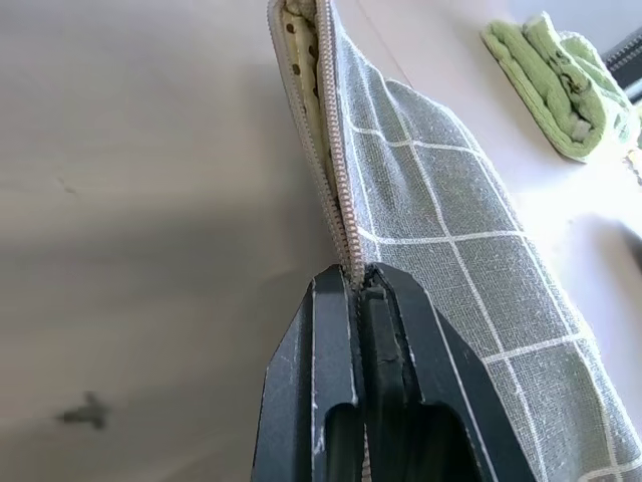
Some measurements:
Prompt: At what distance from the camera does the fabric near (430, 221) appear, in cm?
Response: 13.3 centimetres

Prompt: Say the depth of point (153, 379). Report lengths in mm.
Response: 91 millimetres

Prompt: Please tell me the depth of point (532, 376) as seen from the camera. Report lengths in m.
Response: 0.114 metres

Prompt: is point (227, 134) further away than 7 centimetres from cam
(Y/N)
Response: Y

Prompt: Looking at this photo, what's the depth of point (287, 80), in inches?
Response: 4.0 inches

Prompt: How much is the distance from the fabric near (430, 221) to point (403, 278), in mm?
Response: 56 millimetres

